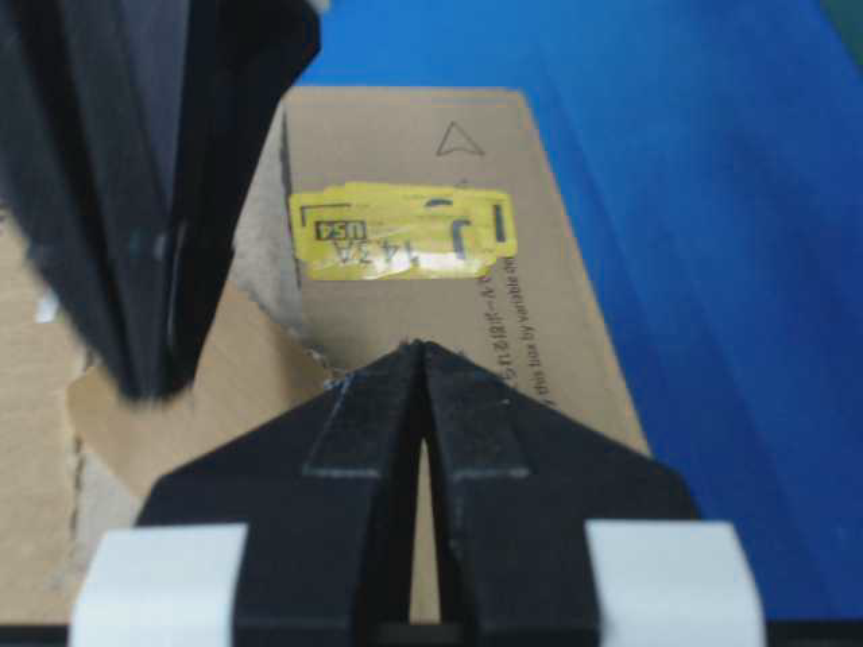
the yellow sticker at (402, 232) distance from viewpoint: 240 millimeters
